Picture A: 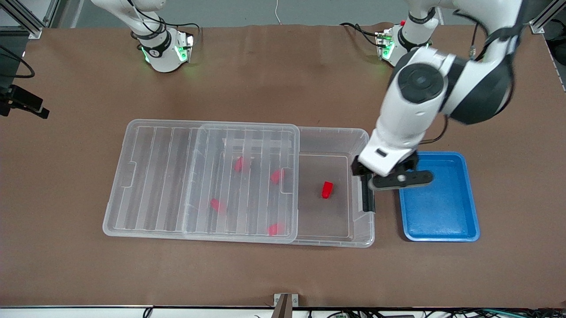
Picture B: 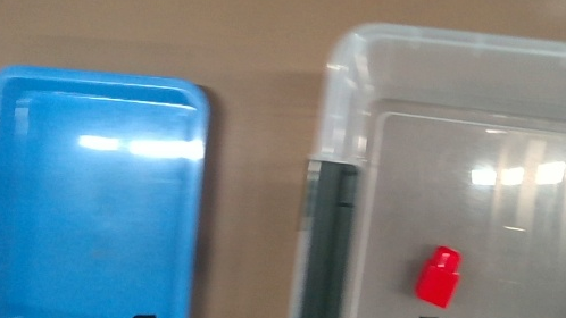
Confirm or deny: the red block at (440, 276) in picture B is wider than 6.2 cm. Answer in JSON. {"result": false}
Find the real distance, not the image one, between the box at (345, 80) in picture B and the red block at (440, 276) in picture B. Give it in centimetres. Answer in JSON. {"result_cm": 23.2}
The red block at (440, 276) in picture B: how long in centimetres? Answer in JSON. {"result_cm": 5.8}
